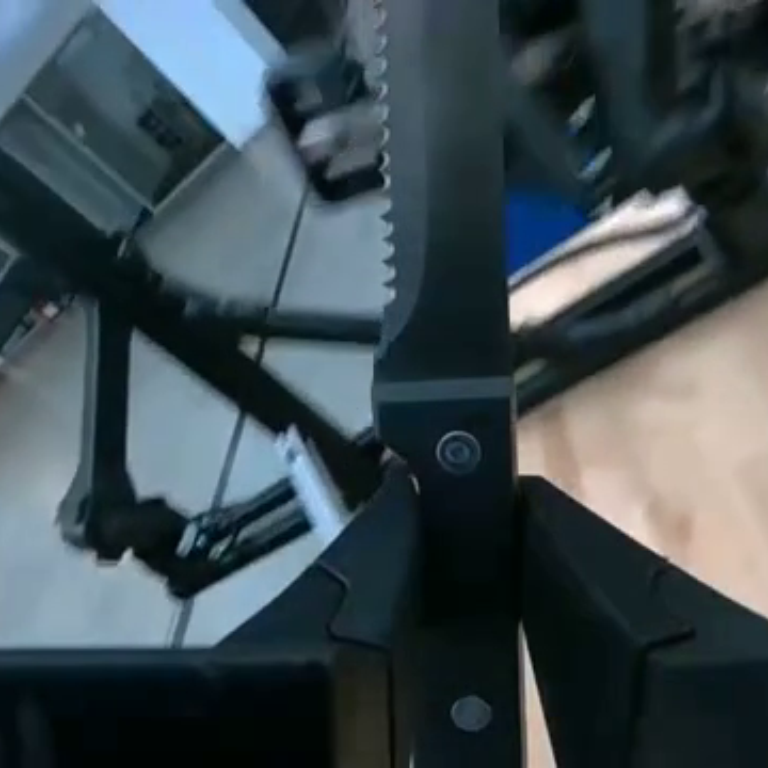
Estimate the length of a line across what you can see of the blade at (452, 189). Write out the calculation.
True size ≈ 1.5 cm
Opposite edges: (389, 191), (502, 189)
Apparent size = √((502 − 389)² + (191 − 189)²) = 113 px
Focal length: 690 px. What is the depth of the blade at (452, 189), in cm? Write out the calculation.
Distance from the camera = focal length × true size ÷ apparent size = 690 × 1.5 ÷ 113 = 9.2 cm
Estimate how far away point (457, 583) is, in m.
0.096
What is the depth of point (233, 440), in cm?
305.1
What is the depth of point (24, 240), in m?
0.446
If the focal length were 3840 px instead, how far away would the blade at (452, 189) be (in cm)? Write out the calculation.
Distance from the camera = focal length × true size ÷ apparent size = 3840 × 1.5 ÷ 113 = 51.0 cm
